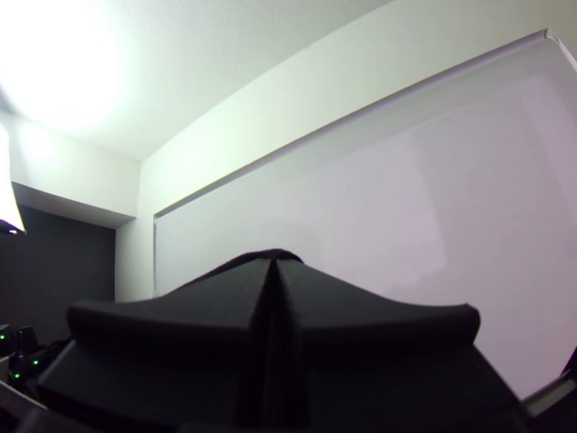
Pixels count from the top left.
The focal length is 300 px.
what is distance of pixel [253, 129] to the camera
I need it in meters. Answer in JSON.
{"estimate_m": 1.083}
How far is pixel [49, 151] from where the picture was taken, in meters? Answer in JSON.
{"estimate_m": 1.193}
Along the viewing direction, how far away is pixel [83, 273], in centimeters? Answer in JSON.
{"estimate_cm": 150.0}
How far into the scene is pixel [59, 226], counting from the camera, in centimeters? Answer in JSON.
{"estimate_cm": 143.5}
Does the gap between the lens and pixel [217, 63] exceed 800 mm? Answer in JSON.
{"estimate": true}
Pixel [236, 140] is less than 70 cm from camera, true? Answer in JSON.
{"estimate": false}
